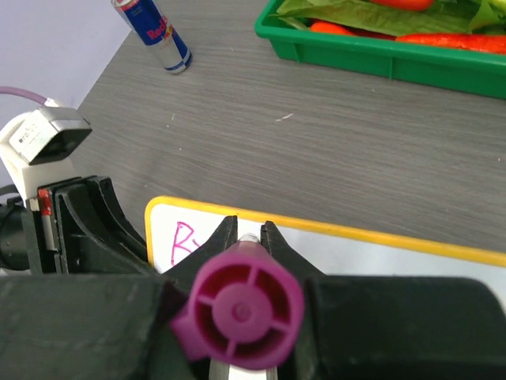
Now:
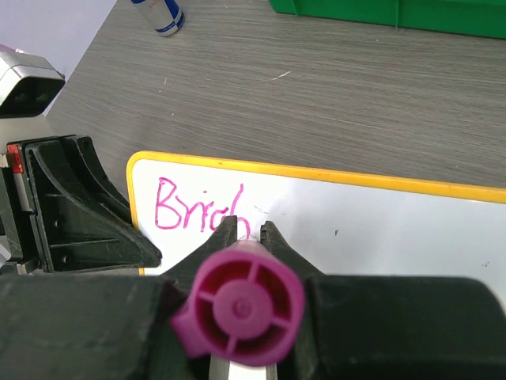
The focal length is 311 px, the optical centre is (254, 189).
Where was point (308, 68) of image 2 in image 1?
[310, 112]
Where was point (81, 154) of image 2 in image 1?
[103, 195]
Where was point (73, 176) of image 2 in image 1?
[96, 217]
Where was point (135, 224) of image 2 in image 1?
[151, 263]
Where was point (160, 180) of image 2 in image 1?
[178, 224]
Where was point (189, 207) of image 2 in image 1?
hidden
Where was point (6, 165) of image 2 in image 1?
[37, 208]
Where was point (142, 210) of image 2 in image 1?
[158, 251]
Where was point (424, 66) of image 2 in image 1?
[416, 115]
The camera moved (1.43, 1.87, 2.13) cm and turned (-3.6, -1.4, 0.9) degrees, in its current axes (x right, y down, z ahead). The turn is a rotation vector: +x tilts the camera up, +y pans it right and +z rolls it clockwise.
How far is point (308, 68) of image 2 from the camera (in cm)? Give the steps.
Match in image 1: (310, 112)
Lens distortion: small
Corrected for the turn = (310, 112) rotated by (3.6, 1.4, -0.9) degrees = (318, 90)
Parallax in y = 90 − 68 = 22 px
Pixels from centre = 90 − 189 = -99 px
Depth = (focal length × move down − pixels from centre × move ahead) / parallax = (311 × 1.87 − (-99) × 2.13) / 22 = (581.57 − (-210.87)) / 22 = 792.44 / 22 = 36.0 cm
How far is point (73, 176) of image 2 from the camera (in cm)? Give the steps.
Match in image 1: (96, 217)
Lens distortion: small
Corrected for the turn = (96, 217) rotated by (3.6, 1.4, -0.9) degrees = (106, 200)
Parallax in x = 106 − 73 = 33 px
Pixels from centre = 106 − 254 = -148 px
Depth = (focal length × move right − pixels from centre × move ahead) / parallax = (311 × 1.43 − (-148) × 2.13) / 33 = (444.73 − (-315.24)) / 33 = 759.97 / 33 = 23.0 cm
